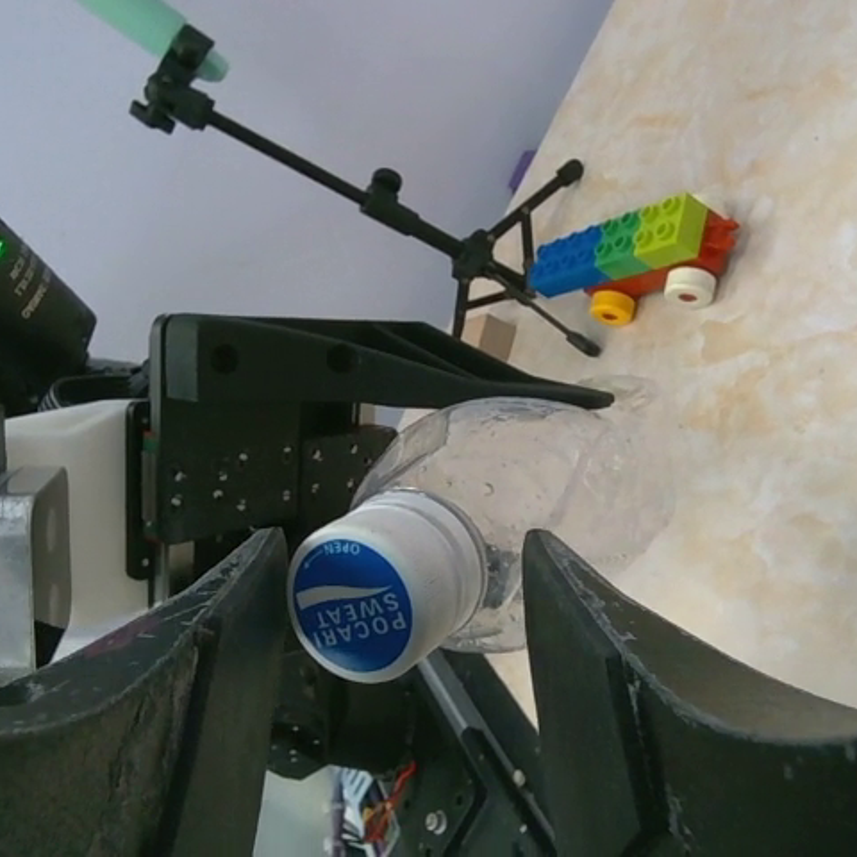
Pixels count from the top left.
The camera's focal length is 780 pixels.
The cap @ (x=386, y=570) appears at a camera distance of 13cm.
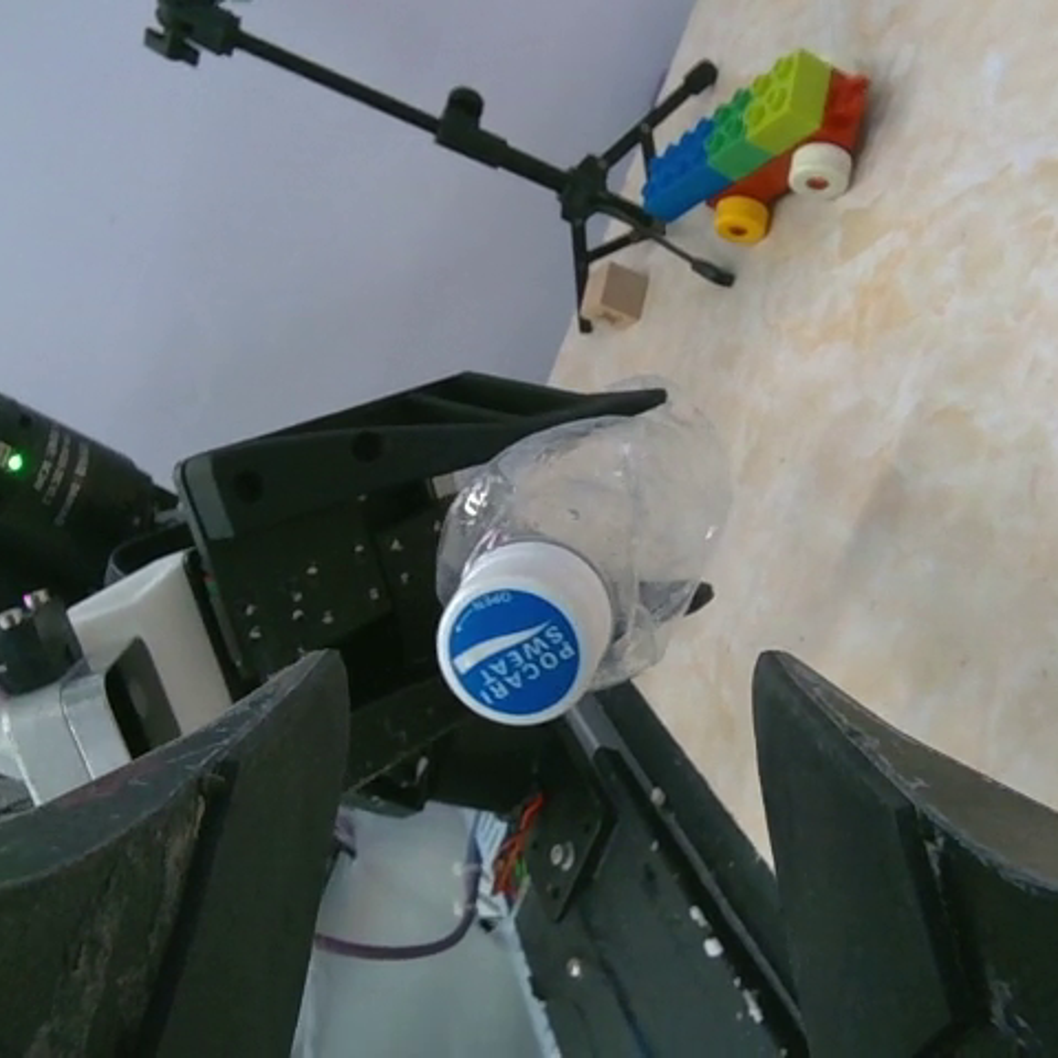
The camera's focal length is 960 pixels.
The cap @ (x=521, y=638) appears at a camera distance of 17cm.
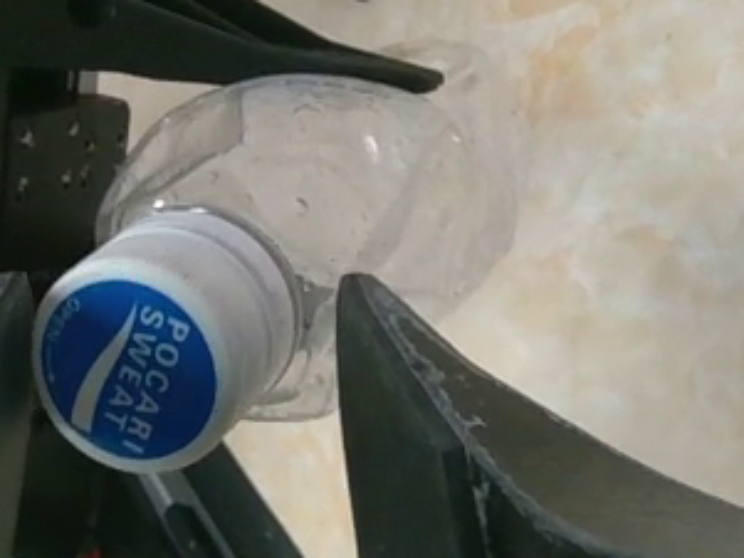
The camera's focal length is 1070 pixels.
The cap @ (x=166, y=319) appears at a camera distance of 13cm.
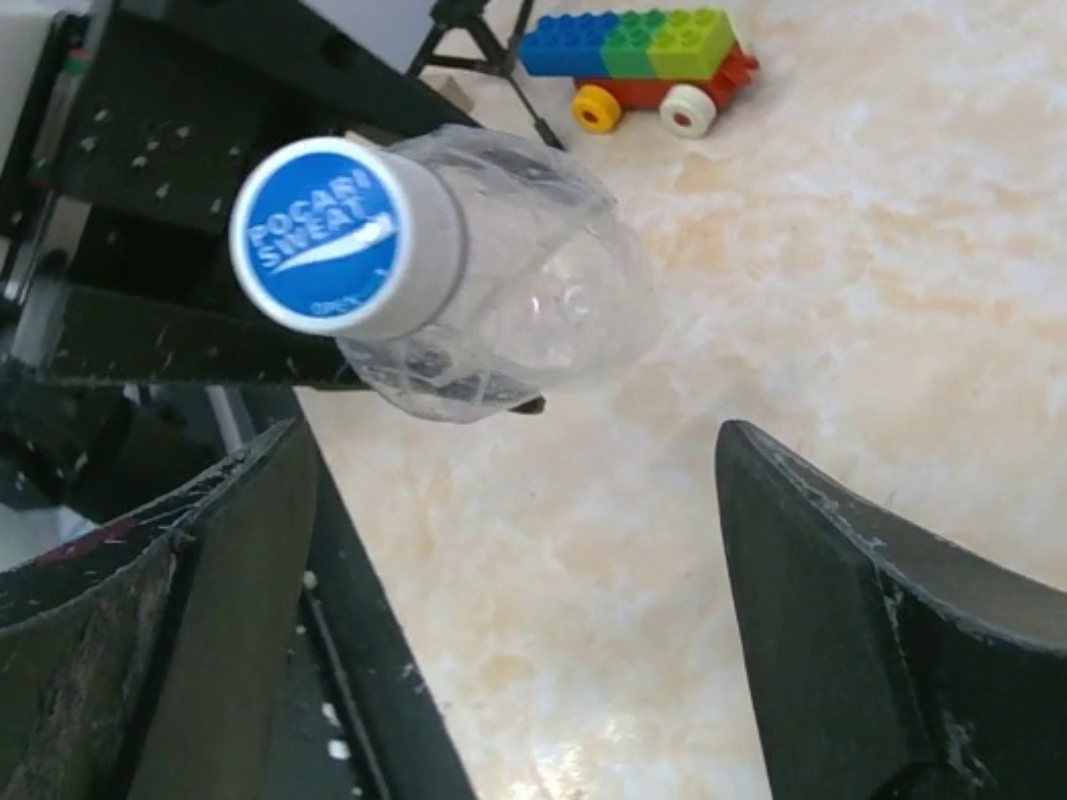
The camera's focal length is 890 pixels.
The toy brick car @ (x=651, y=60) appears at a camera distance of 46cm.
